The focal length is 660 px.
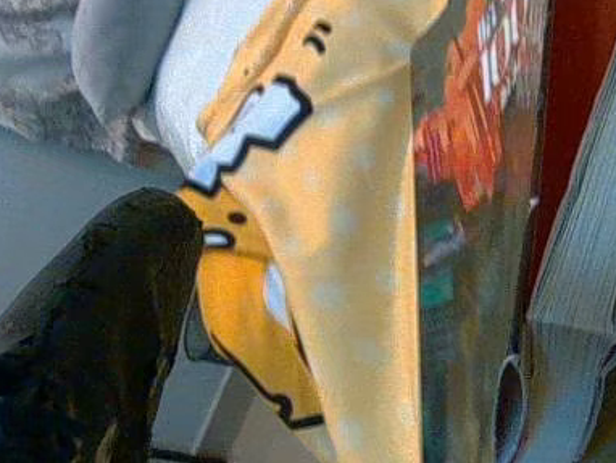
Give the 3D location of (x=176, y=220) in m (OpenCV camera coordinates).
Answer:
(-0.018, -0.002, 0.095)

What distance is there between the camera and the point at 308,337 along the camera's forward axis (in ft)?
0.858

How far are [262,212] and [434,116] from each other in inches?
4.10

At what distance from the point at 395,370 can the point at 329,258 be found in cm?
5.6

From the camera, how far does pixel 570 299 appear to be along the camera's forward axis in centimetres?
8.9

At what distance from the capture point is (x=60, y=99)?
3.981 feet

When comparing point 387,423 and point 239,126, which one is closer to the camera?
point 387,423

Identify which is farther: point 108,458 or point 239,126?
point 239,126

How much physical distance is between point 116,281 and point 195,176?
0.944 feet

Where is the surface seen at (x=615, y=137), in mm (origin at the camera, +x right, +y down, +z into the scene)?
(44, -13, 88)

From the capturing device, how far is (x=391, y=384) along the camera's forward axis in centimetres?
22.7

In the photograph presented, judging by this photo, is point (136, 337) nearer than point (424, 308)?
Yes

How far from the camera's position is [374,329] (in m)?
0.235

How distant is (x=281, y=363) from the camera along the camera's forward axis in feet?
1.073

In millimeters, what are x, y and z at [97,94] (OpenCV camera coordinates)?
(-324, -214, 1034)

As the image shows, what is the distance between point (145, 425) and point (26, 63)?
1.251 m

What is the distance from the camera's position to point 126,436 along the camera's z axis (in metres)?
0.074

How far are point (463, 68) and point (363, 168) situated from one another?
8.3 centimetres

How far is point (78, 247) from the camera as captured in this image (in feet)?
0.265

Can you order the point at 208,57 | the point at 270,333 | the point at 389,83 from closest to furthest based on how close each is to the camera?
the point at 389,83, the point at 270,333, the point at 208,57

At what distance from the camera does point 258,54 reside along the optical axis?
1.459ft

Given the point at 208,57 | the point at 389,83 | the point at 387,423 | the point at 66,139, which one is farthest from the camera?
the point at 66,139

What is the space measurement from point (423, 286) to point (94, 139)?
3.815 ft
